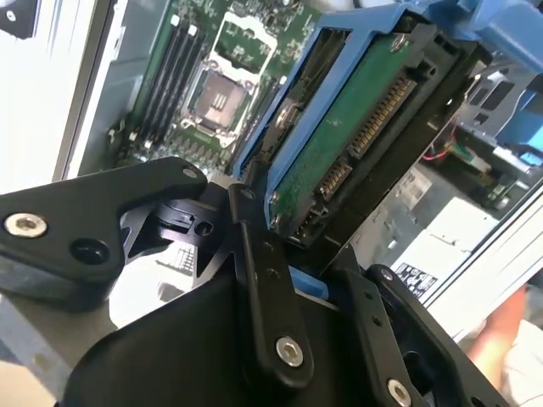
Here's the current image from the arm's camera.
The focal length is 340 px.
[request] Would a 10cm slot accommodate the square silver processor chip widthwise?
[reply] Yes
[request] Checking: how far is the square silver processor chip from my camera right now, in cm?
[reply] 42.5
